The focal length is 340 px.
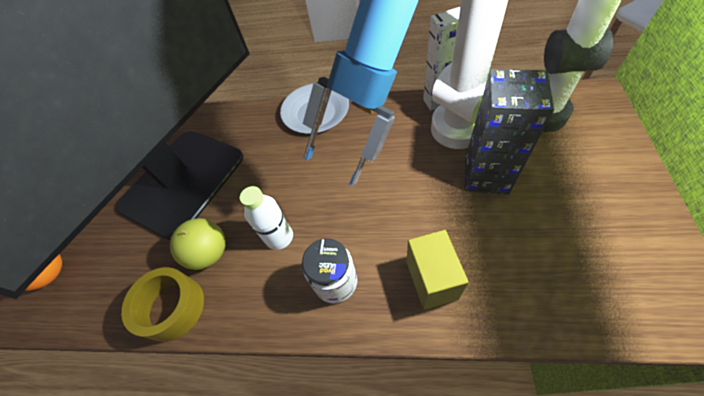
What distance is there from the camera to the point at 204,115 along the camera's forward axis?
0.779 m

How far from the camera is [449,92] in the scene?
57.7 cm

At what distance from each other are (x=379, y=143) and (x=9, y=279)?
53.2 centimetres

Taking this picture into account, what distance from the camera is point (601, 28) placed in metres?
0.494

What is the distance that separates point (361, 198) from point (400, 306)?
0.202m

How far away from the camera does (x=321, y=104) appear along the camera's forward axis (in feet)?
1.320

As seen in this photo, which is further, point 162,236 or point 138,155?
point 162,236

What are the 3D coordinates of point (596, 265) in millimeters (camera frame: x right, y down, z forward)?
(366, 102, 515)

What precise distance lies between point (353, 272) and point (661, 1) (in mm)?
1816

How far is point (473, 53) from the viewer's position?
49.6cm

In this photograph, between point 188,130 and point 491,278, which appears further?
point 188,130

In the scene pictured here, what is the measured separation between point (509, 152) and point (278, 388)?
1168 mm

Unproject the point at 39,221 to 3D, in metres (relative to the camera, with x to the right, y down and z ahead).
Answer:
(-0.433, 0.033, 0.477)

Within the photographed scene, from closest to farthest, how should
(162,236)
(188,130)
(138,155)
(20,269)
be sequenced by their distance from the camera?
(20,269), (138,155), (162,236), (188,130)

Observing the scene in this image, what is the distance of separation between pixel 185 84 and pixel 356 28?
407mm

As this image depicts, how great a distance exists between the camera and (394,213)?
0.598 metres

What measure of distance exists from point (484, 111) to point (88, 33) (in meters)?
0.541

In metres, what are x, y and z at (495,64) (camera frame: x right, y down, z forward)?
(0.829, -0.775, 1.991)

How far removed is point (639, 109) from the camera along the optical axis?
2.109ft

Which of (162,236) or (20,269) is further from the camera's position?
(162,236)

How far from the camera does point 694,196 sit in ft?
1.750

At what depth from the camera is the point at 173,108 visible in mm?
603

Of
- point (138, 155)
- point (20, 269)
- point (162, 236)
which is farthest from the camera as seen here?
point (162, 236)
